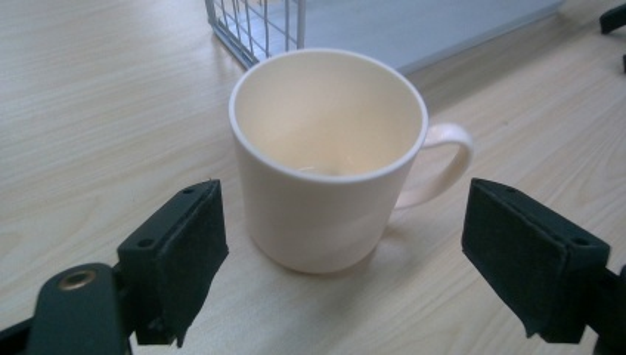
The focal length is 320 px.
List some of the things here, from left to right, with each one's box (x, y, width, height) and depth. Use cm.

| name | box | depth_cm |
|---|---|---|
| black plastic part | [27, 263, 104, 92] | 6.5 |
| black plastic part | [117, 180, 110, 168] | 8.0 |
| white mug | [229, 49, 243, 225] | 19.9 |
| gray flat panel | [304, 0, 259, 72] | 31.3 |
| black plastic part | [462, 179, 148, 164] | 8.3 |

